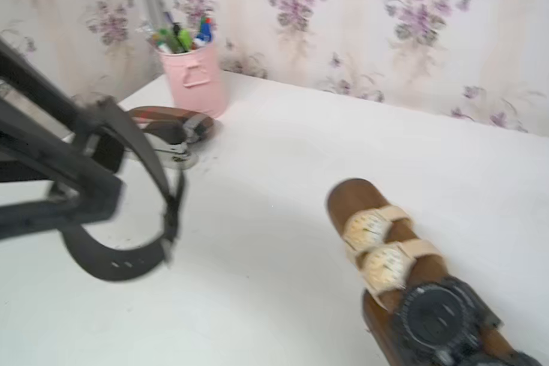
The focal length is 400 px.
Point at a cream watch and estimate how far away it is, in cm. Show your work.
Location: (366, 227)
Opposite edges: (345, 243), (400, 208)
Apparent span = sqrt((400 - 345)**2 + (243 - 208)**2) = 65 px
Real span ~ 5.4 cm
Depth = focal length * real span / apparent span = 400 * 5.4 / 65 = 33.2 cm
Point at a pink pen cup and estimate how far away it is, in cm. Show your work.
Location: (191, 70)
Opposite edges: (170, 88), (221, 77)
Apparent span = sqrt((221 - 170)**2 + (88 - 77)**2) = 52 px
Real span ~ 8.3 cm
Depth = focal length * real span / apparent span = 400 * 8.3 / 52 = 63.8 cm
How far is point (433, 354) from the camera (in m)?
0.242
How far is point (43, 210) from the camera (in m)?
0.139
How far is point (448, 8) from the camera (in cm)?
55.4
